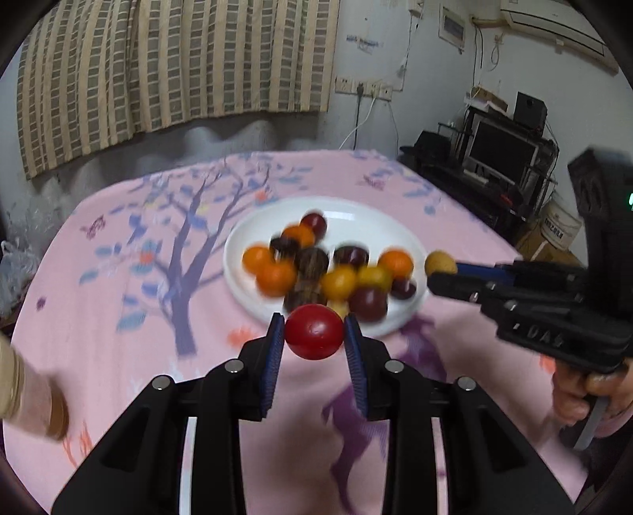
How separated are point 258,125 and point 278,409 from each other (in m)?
1.049

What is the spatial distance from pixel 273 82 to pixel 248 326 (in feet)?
2.814

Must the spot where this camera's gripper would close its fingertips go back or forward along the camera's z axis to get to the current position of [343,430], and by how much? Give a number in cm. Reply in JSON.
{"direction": "forward", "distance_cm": 3.7}

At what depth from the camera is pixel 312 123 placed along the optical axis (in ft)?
3.312

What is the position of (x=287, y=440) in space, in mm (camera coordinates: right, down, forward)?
(-21, 146, 157)

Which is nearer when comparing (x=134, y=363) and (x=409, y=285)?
(x=134, y=363)

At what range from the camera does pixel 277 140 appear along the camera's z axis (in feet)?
3.290

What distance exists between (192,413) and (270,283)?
0.181 m

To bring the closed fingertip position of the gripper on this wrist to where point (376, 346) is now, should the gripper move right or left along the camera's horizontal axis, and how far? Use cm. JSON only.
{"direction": "right", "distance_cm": 2.5}

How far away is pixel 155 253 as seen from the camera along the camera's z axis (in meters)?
0.304

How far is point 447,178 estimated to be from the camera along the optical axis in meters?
1.019

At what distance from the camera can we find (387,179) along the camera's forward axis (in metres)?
0.560

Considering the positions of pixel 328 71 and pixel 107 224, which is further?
pixel 328 71

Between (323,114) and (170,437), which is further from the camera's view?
(323,114)

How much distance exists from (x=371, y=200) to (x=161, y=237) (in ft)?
1.282

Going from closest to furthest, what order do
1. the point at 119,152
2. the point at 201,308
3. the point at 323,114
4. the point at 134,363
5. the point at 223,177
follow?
the point at 134,363, the point at 201,308, the point at 223,177, the point at 119,152, the point at 323,114

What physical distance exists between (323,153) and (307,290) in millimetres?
525

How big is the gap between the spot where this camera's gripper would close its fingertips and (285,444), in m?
0.118

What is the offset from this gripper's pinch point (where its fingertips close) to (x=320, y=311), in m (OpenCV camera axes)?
(0.004, -0.010, -0.011)

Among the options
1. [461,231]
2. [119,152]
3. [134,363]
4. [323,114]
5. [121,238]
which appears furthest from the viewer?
[323,114]

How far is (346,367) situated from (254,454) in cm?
11.7

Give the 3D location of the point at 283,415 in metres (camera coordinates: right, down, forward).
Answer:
(-0.025, 0.130, 0.174)

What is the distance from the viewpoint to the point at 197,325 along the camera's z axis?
0.753ft

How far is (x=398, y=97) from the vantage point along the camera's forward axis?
1.054 meters

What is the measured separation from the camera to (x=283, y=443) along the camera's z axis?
0.155m

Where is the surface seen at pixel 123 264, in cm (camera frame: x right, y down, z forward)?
(-27.9, 0.6, 27.8)

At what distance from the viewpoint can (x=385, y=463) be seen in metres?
0.143
